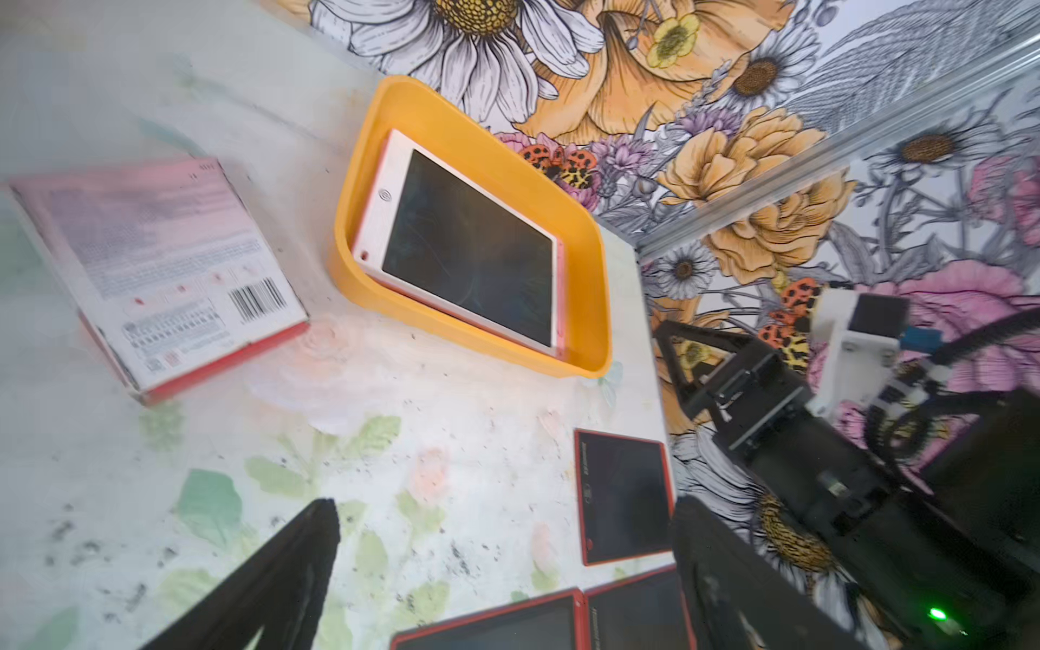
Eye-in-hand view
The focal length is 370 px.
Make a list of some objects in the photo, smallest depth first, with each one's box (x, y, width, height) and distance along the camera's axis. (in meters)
white cardboard box: [10, 159, 298, 241]; 0.230 m
yellow plastic tray: [328, 76, 284, 302]; 0.400 m
black tablet: [586, 566, 110, 84]; 0.469 m
black tablet: [575, 430, 99, 135]; 0.507 m

